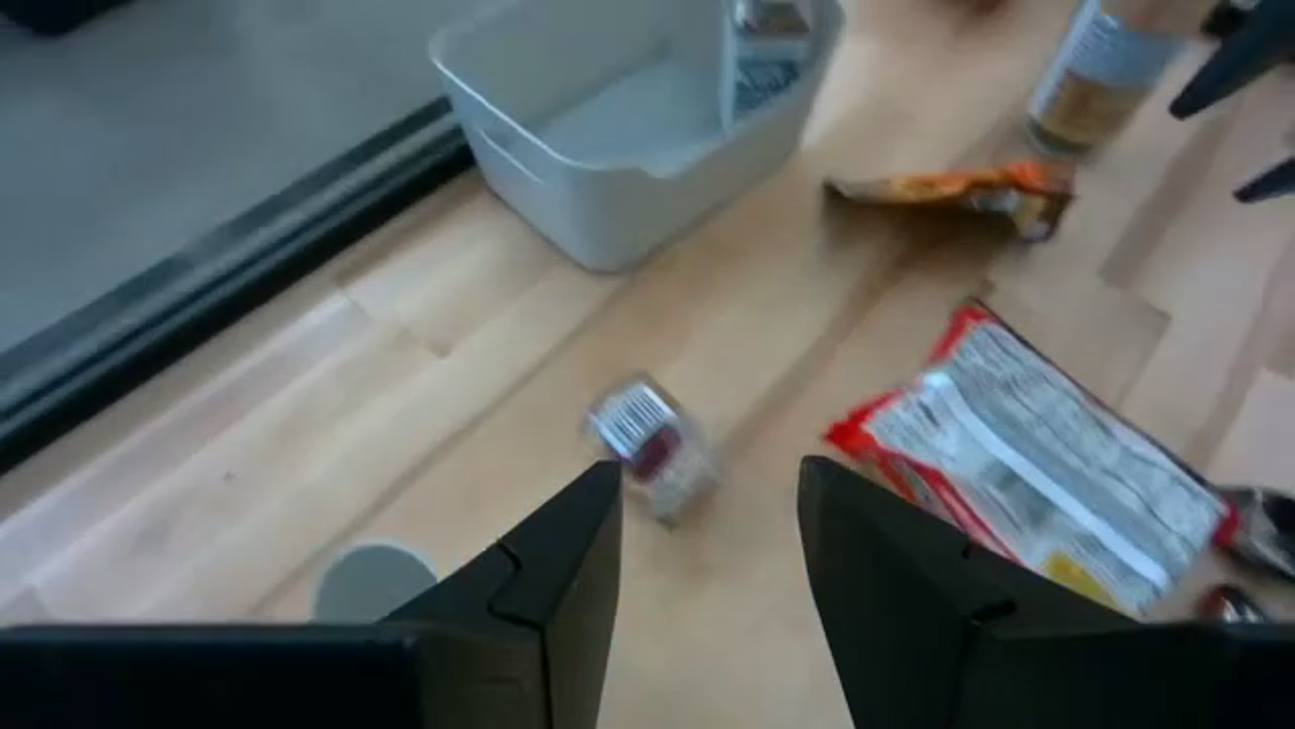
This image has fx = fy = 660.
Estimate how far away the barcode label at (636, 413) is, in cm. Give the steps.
Real size ≈ 2.9 cm
Endpoints: (604, 443), (657, 395)
Size in pixels = √((657 − 604)² + (443 − 395)²) = 72 px
Distance = focal length × real size ÷ size in pixels = 660 × 2.9 ÷ 72 = 26.6 cm
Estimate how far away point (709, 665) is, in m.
0.256
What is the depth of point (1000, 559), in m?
0.070
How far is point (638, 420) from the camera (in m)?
0.267
